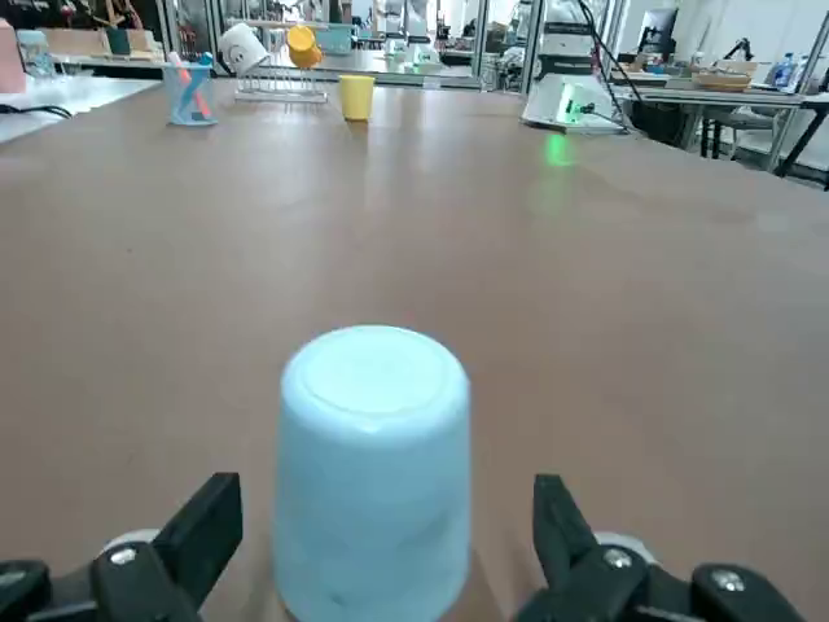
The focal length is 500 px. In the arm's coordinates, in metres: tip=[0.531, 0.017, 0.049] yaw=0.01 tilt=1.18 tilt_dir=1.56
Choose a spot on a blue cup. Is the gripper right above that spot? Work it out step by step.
Blue cup: pixel (376, 469)
Where the gripper would land: (390, 481)
Offset right in the picture ~ -0.004 m
Offset up in the picture ~ -0.011 m (measured in the arm's xy plane; from this camera angle, the point appears above the landing spot)
Picture right, in the arm's axes = (cos(yaw), sin(yaw)) = (cos(0.01), sin(0.01)) = (1.000, 0.010)
Picture up, in the arm's axes = (-sin(yaw), cos(yaw)) = (-0.010, 1.000)
Move = offset right * picture right + offset up * picture up = -0.004 * (1.000, 0.010) + (-0.011) * (-0.010, 1.000) = (-0.004, -0.011) m
New position = tip + move = (0.531, 0.017) + (-0.004, -0.011) = (0.527, 0.006) m
Length of the move = sqrt((-0.004)**2 + (-0.011)**2) = 0.012 m
Lined up (within 0.02 m)? 0.012 < 0.02, so yes
